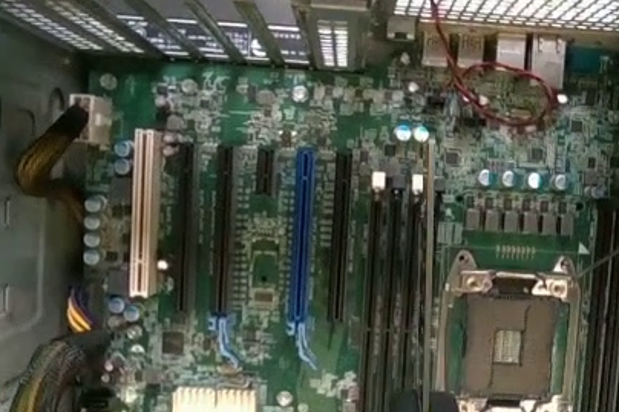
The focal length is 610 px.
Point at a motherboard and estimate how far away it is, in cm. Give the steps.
Pixel: (314, 244)
Opposite edges: (84, 271), (596, 254)
Size in the image = sqrt((596 - 84)**2 + (271 - 254)**2) = 512 px
Real size ~ 27.9 cm
Depth = focal length * real size / size in the image = 610 * 27.9 / 512 = 33.2 cm
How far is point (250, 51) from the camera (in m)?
0.29
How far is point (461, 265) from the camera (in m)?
0.33
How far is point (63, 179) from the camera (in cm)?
30.3
